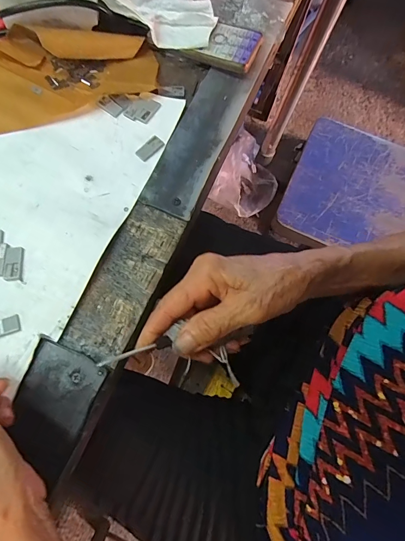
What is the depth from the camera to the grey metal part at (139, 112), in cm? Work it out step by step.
Edge pixels: (151, 98), (133, 121)
Physical span parallel to the image plane ≈ 3.0 cm
Span in pixels = √((151 − 133)² + (121 − 98)²) = 29 px
Focal length ≈ 360 px
Distance from the camera = focal length × physical span / span in pixels = 360 × 3.0 / 29 = 37.2 cm
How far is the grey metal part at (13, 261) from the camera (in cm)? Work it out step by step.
Edge pixels: (14, 247), (12, 281)
Physical span parallel to the image plane ≈ 2.8 cm
Span in pixels = √((14 − 12)² + (281 − 247)²) = 34 px
Distance from the camera = focal length × physical span / span in pixels = 360 × 2.8 / 34 = 29.6 cm
